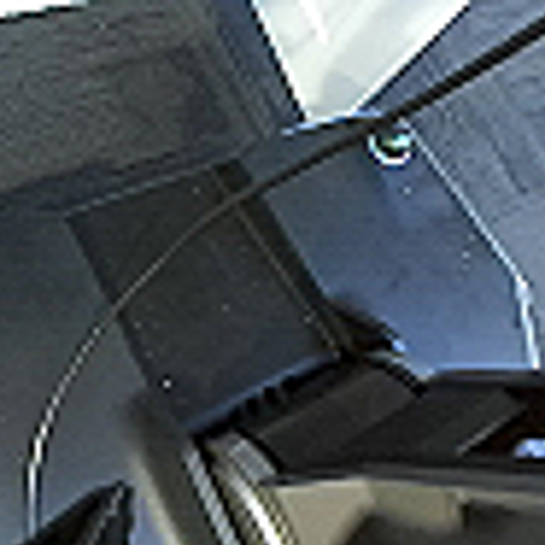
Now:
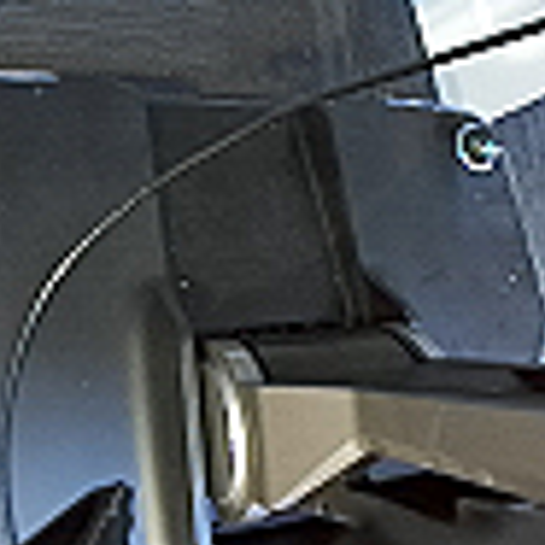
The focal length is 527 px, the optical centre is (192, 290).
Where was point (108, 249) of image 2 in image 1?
[85, 384]
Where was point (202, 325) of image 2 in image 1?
[195, 422]
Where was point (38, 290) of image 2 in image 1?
[29, 452]
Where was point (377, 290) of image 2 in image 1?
[350, 319]
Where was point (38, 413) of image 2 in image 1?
out of view
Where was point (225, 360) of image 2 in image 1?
[231, 459]
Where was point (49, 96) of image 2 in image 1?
out of view
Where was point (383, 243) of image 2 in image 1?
[339, 267]
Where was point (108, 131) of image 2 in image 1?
[42, 266]
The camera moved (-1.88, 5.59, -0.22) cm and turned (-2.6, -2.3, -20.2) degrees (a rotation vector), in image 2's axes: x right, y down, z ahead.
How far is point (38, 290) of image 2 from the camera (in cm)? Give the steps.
Same point in image 1: (29, 452)
Lens distortion: small
With the camera's turn undone = (29, 452) rotated by (2.6, 2.3, 20.2) degrees = (13, 364)
Shift in y = 364 - 290 = 74 px
Pixels from centre = 364 - 290 = 74 px
Depth = (focal length · move down - pixels from centre · move ahead) / shift = (527 · 5.59 - 74 · (-0.22)) / 74 = (2945.93 - (-16.28)) / 74 = 2962.21 / 74 = 40.0 cm
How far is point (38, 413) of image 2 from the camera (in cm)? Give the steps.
Same point in image 1: out of view, so can't triangulate
Depth ≈ 37.6 cm
